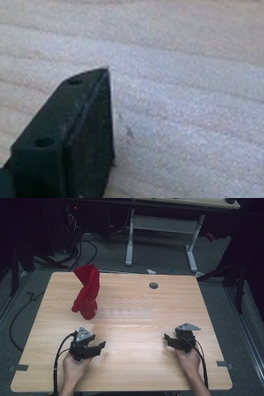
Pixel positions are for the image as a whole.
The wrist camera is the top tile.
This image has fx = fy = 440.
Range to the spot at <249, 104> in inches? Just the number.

4.6

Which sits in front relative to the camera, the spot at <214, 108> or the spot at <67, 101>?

spot at <67, 101>

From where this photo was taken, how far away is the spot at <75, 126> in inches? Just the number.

2.9

